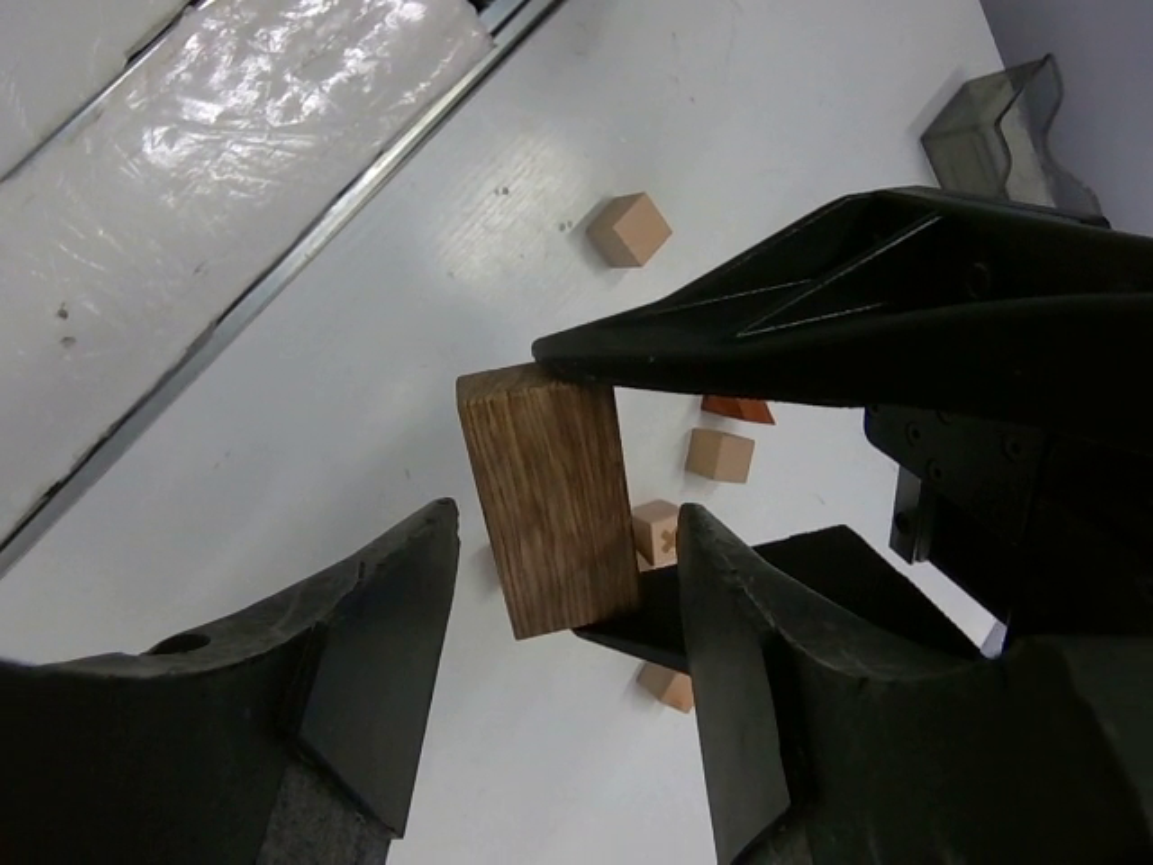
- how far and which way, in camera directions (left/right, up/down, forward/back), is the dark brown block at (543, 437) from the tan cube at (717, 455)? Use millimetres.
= left 91 / up 15 / back 313
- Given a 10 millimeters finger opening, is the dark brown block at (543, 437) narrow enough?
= No
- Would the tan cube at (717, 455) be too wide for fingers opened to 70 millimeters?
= No
